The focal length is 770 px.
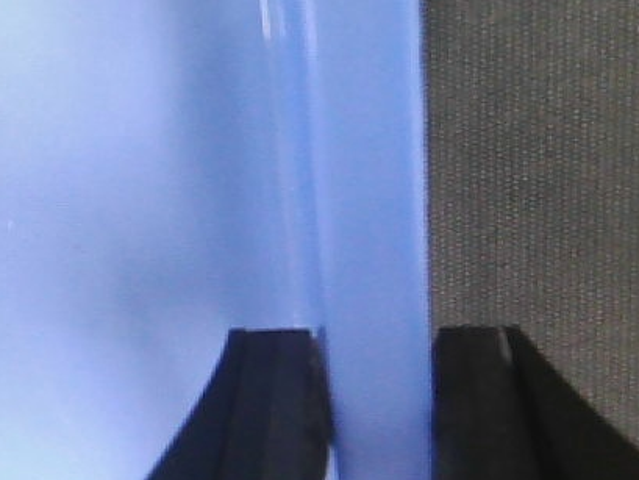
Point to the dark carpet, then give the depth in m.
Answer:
(617, 136), 0.204 m

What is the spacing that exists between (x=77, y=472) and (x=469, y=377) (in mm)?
98

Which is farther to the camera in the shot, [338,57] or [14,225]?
[14,225]

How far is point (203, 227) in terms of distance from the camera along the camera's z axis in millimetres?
153

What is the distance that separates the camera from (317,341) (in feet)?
0.352

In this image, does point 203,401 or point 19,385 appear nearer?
point 203,401

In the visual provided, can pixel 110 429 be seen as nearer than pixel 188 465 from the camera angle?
No

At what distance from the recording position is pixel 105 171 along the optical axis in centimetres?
15.1

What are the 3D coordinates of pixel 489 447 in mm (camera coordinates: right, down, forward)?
(19, 23, 88)

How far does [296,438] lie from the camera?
0.088m

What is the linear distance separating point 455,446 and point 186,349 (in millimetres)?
81

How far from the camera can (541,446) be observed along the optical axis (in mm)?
86

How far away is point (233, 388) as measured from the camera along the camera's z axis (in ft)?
0.320

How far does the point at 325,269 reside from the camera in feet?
0.332

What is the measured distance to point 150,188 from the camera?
15.1 cm

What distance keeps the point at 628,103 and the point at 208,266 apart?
122mm

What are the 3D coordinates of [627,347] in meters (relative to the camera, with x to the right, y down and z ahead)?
(0.087, 0.031, 0.219)

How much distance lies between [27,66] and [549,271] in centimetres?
13.9
